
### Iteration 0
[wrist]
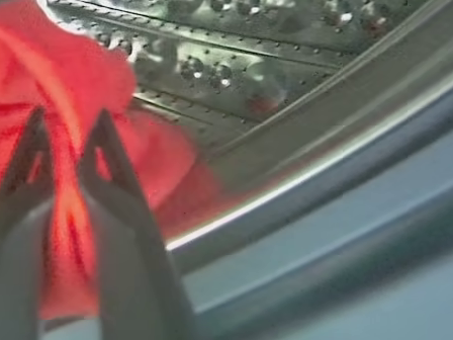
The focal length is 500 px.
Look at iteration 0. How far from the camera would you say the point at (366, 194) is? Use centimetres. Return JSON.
{"value_cm": 15.1}
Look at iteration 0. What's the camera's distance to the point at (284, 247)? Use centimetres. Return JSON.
{"value_cm": 15.6}

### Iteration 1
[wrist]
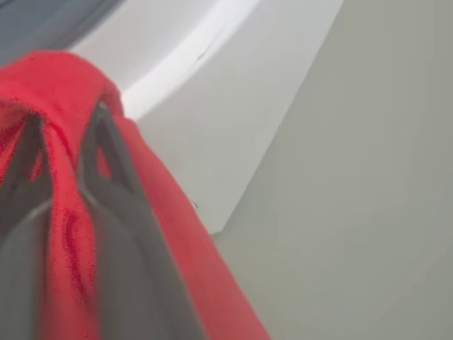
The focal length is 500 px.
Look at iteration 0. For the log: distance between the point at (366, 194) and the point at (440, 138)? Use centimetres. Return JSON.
{"value_cm": 2.4}
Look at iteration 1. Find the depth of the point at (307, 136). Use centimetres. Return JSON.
{"value_cm": 79.8}
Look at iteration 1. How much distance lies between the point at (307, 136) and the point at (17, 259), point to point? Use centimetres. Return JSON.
{"value_cm": 74.6}
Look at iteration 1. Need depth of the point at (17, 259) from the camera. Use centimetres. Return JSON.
{"value_cm": 6.8}
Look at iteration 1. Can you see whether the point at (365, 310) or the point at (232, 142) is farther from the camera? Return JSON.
{"value": "point at (365, 310)"}
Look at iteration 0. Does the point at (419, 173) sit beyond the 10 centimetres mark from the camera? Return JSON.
{"value": true}
